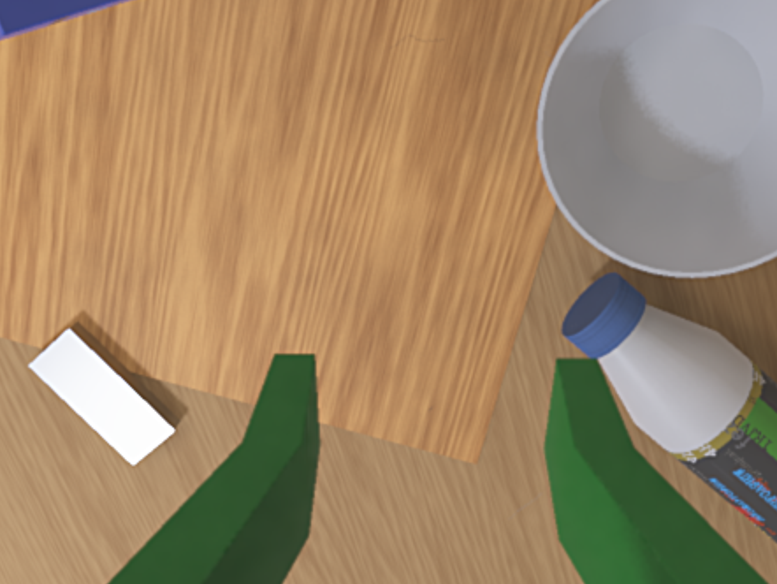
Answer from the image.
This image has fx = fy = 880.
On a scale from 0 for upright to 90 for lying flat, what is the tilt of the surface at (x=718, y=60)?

approximately 90°

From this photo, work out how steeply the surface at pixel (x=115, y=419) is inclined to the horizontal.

approximately 0°

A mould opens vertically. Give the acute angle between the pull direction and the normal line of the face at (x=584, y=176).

approximately 58°

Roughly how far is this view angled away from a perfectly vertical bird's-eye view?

approximately 24°

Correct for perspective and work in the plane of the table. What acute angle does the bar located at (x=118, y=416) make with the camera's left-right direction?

approximately 47°

